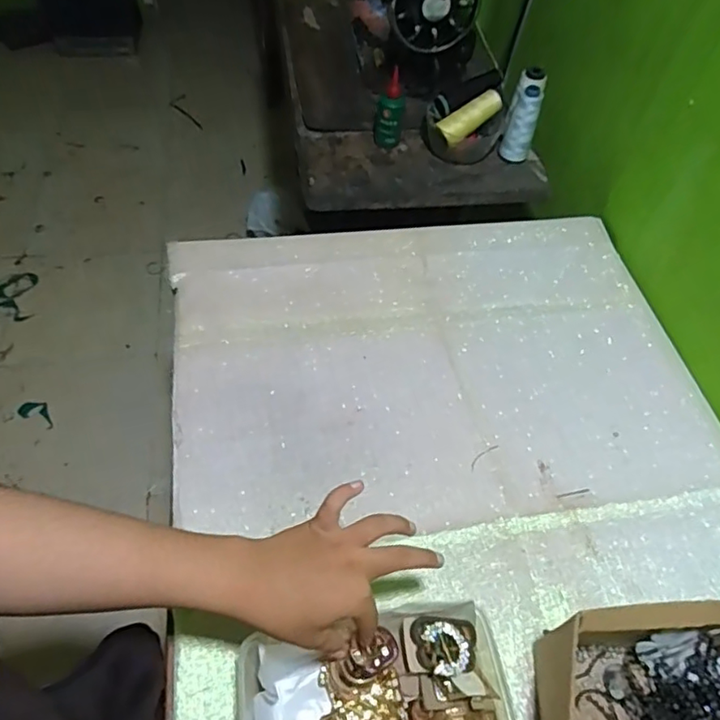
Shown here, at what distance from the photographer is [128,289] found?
1.664m

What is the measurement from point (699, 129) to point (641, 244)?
0.149m

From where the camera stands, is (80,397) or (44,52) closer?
(80,397)

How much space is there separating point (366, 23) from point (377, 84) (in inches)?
8.30

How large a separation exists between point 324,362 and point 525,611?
0.329 metres

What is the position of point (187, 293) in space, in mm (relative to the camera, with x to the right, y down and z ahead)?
(-210, -81, 701)

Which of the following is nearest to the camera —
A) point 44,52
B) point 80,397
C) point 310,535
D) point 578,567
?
point 310,535

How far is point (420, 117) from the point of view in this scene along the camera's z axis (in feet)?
3.019

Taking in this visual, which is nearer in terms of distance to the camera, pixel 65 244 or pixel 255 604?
pixel 255 604

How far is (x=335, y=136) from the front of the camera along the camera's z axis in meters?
0.920

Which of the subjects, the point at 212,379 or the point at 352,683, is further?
the point at 212,379

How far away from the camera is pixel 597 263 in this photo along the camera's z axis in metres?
0.772

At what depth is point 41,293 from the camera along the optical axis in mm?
1613

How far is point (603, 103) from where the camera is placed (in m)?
0.817

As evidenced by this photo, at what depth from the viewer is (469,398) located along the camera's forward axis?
65.2 centimetres

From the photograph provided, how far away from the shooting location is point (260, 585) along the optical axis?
0.372 meters

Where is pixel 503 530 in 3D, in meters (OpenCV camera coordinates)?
(0.140, 0.166, 0.560)

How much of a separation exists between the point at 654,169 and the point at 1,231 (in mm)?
1804

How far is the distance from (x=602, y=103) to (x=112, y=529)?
82.6cm

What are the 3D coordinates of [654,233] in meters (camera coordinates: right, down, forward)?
(0.363, -0.156, 0.708)

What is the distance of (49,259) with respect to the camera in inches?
65.84

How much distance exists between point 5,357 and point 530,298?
1350 millimetres

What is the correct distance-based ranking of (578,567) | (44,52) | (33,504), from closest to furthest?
(33,504)
(578,567)
(44,52)
